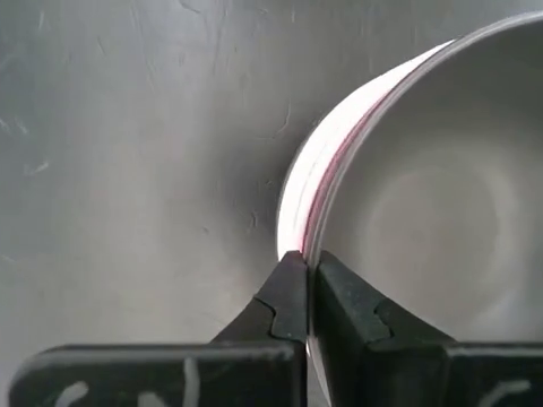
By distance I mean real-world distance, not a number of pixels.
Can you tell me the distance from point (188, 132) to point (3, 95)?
0.113 meters

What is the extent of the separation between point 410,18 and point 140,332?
0.906ft

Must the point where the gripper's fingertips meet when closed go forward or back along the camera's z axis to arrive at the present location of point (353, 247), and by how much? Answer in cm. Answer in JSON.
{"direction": "forward", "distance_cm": 4.5}

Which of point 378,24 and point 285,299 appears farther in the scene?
point 378,24

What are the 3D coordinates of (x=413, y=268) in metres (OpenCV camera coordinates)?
(0.063, 0.029, 0.161)

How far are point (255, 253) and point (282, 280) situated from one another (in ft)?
0.545

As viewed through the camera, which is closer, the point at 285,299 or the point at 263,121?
the point at 285,299

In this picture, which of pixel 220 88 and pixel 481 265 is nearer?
pixel 481 265

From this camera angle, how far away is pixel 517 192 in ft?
0.504

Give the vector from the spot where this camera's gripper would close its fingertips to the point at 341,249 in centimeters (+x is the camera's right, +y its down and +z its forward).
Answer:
(1.8, -0.1, 4.2)

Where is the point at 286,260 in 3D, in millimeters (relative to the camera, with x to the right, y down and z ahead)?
(4, 15, 98)

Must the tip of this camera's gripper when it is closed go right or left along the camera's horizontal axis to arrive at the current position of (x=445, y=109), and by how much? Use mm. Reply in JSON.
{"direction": "right", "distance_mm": 55}

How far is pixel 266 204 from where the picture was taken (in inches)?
9.63

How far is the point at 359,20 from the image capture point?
0.235 metres

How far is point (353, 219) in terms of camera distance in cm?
15.3

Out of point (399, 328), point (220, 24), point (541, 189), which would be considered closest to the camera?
point (399, 328)

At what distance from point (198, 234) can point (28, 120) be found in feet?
0.414

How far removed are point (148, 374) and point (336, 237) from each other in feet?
0.397

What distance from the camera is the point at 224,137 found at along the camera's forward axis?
0.237 m

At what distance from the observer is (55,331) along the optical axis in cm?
24.5

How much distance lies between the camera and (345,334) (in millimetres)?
69

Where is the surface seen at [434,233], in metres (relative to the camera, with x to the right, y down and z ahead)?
(0.072, 0.013, 0.159)

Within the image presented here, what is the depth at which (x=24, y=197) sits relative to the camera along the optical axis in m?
0.232

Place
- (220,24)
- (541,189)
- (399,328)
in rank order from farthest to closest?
(220,24)
(541,189)
(399,328)

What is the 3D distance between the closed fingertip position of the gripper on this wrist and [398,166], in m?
0.068

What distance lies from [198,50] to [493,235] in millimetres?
194

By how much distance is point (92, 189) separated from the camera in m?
0.235
